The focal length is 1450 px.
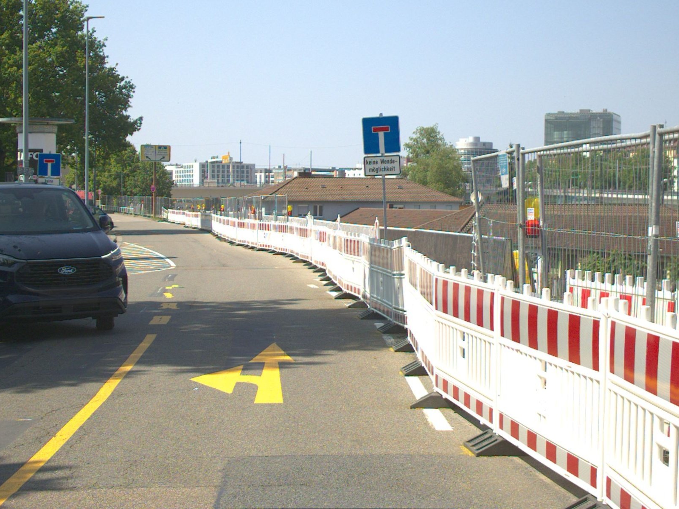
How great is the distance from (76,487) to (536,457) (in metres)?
2.77

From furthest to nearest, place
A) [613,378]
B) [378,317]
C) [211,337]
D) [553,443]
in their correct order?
[378,317]
[211,337]
[553,443]
[613,378]

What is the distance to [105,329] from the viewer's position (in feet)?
61.9

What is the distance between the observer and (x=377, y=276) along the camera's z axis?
2146 centimetres

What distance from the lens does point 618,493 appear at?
22.6ft

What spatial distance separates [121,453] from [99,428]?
1173 millimetres

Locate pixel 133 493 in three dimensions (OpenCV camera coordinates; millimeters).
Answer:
(-1154, 1330, 8158)

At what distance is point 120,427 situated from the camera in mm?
10581

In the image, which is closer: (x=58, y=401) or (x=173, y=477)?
(x=173, y=477)

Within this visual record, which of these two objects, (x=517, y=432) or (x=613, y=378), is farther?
(x=517, y=432)

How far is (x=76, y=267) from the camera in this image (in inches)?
700

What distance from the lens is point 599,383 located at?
288 inches

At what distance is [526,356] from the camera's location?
28.9 ft

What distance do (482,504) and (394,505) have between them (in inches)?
18.5

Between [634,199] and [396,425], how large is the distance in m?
2.58

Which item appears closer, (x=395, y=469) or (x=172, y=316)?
(x=395, y=469)

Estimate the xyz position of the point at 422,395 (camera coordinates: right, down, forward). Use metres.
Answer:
(0.69, 1.17, 12.10)

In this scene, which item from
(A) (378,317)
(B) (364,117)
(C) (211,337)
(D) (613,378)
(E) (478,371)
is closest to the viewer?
(D) (613,378)

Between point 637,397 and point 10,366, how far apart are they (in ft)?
32.0

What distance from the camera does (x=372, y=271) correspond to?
2250 cm

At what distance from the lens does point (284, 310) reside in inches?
853

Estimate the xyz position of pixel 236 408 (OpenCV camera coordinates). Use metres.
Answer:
(-0.82, 1.22, 11.61)

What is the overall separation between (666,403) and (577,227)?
170 inches
